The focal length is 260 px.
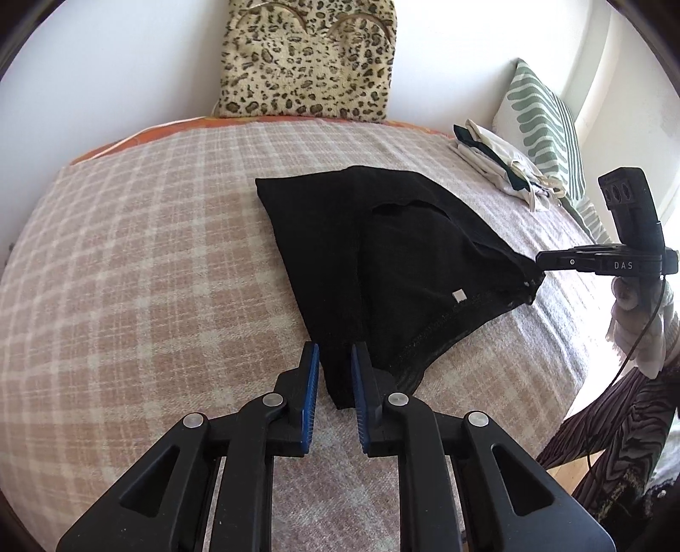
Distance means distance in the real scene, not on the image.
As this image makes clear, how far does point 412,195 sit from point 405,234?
0.086 meters

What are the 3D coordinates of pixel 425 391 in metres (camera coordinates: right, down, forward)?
(0.060, 0.073, 0.156)

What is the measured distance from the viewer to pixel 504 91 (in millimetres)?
622

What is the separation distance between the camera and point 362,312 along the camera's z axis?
0.159 m

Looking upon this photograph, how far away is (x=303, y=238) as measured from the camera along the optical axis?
19.9cm

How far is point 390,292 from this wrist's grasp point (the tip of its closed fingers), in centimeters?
5.9

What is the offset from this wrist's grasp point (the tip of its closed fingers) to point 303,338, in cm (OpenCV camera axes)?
(-2.0, 0.2, 3.5)

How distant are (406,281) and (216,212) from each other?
17.9 cm

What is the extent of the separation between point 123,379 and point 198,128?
0.430 m

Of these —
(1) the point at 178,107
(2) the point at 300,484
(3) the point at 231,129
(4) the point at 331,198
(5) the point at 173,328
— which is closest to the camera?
(2) the point at 300,484

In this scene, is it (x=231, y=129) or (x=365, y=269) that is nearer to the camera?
(x=365, y=269)

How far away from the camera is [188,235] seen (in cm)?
20.0

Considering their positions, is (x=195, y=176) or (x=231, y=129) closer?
(x=195, y=176)

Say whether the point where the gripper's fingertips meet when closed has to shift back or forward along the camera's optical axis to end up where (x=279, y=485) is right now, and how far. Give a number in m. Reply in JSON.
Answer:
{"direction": "back", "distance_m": 0.024}

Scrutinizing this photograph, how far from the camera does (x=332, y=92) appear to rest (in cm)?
43.5

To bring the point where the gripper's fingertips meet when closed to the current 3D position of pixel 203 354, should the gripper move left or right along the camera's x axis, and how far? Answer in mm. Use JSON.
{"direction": "left", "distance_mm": 82}

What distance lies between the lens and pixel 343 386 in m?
0.142

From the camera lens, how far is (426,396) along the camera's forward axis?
0.503 ft

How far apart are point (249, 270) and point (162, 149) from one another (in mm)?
293

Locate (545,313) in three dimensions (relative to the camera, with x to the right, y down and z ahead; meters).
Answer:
(0.244, 0.036, 0.230)

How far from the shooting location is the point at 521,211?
0.387 m

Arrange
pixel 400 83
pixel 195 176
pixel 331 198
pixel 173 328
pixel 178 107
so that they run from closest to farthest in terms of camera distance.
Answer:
pixel 173 328 → pixel 331 198 → pixel 195 176 → pixel 178 107 → pixel 400 83

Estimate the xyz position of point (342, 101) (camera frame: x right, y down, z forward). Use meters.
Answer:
(0.014, -0.376, 0.450)

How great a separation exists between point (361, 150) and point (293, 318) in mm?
304

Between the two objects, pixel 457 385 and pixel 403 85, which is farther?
pixel 403 85

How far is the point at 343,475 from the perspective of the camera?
116 mm

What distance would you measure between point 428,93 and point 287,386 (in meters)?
0.824
